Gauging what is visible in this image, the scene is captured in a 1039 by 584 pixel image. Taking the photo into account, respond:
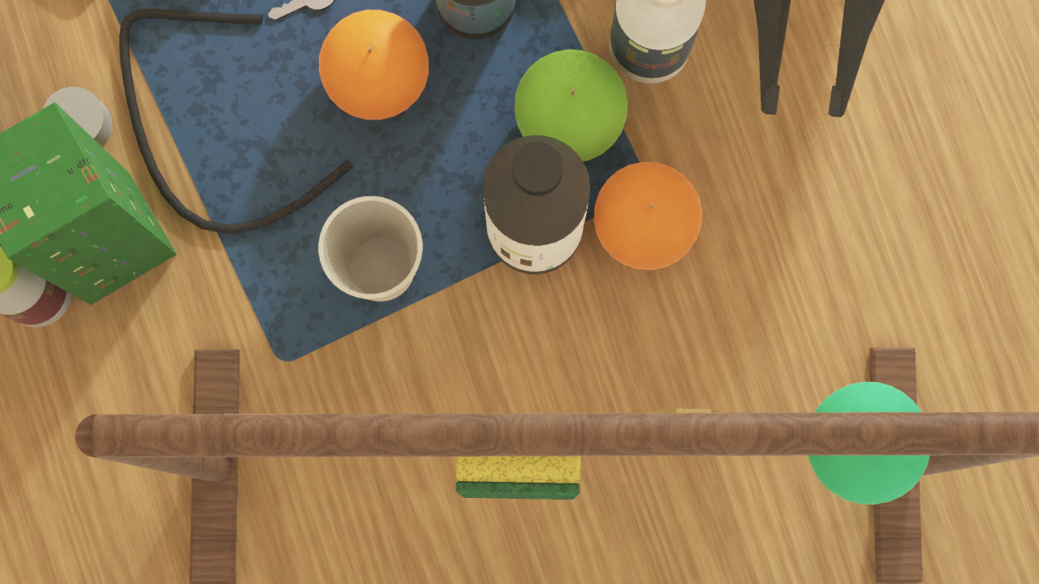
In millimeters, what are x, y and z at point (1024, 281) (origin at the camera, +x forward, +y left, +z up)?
(1286, -352, 8)

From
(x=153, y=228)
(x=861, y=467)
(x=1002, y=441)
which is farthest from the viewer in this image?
(x=153, y=228)

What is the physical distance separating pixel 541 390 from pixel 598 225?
0.403 ft

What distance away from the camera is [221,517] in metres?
1.252

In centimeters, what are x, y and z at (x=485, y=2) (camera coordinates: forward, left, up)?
(122.5, 2.2, 19.2)

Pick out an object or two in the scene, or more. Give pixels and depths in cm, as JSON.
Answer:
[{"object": "bottle", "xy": [536, 203], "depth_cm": 111.1}]

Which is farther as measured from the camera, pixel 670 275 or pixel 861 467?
pixel 670 275

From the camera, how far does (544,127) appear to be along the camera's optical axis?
1.237 metres

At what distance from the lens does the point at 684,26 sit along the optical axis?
1195 millimetres

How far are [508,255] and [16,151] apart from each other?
0.330 metres

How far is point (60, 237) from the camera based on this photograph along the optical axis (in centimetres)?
109.4

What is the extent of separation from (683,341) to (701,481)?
0.097 metres

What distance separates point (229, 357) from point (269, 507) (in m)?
0.107

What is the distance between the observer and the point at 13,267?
3.839ft

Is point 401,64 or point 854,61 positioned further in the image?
point 401,64

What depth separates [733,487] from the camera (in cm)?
126.7

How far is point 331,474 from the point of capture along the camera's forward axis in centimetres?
126.8

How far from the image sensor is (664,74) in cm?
128.4
